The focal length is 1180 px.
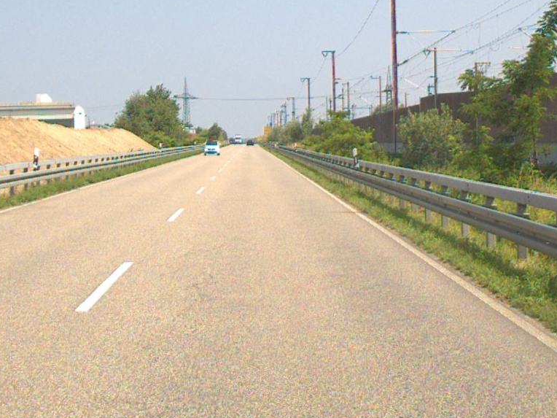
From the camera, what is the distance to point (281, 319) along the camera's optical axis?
10323 mm

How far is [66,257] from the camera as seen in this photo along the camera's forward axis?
15.5 meters

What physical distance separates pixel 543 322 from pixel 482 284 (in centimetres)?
261

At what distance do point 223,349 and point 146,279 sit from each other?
420cm

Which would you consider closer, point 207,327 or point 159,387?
point 159,387

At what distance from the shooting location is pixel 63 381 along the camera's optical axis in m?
7.65

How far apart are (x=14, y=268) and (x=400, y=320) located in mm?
5727

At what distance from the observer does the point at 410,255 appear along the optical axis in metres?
16.0

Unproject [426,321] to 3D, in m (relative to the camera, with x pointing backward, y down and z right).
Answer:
(-10.21, 0.91, 1.28)

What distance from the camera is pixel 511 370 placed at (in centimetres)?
807

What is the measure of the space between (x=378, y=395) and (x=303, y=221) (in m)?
15.3

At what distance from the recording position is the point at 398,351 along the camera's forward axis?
341 inches

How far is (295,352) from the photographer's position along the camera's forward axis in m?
8.71

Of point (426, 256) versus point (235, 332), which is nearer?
point (235, 332)

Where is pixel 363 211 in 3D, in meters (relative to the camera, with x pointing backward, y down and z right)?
(-25.71, 0.04, 1.86)

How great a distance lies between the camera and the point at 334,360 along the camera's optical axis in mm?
8389

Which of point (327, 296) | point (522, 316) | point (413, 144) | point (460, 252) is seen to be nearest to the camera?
point (522, 316)

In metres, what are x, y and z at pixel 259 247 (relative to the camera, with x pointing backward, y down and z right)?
(-16.97, 0.53, -0.28)

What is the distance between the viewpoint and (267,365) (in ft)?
27.0

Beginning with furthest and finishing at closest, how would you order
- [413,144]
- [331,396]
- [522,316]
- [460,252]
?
[413,144], [460,252], [522,316], [331,396]

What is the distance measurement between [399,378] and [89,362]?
2.16 meters

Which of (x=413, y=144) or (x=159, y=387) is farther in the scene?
(x=413, y=144)

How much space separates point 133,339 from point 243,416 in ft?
8.67
